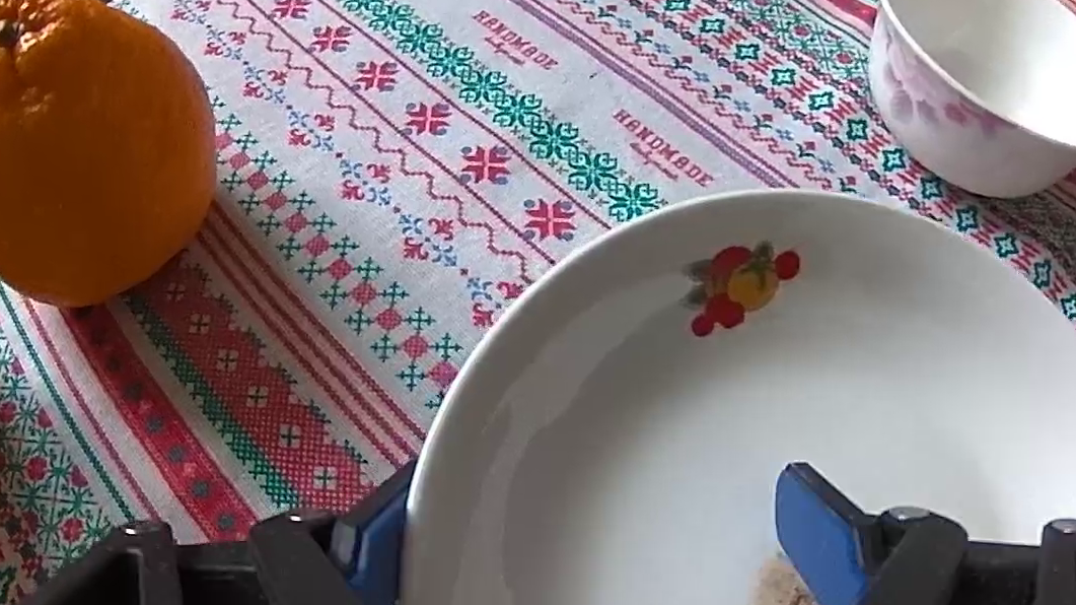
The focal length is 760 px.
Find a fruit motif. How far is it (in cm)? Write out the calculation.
Location: (736, 281)
Endpoints: (722, 249), (754, 311)
Apparent span = sqrt((754 - 722)**2 + (311 - 249)**2) = 70 px
Real span ~ 1.6 cm
Distance from the camera = focal length * real span / apparent span = 760 * 1.6 / 70 = 17.4 cm
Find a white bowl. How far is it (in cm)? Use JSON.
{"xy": [990, 80], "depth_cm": 28.3}
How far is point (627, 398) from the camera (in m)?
0.16
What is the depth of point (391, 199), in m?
0.22
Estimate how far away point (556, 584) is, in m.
0.14
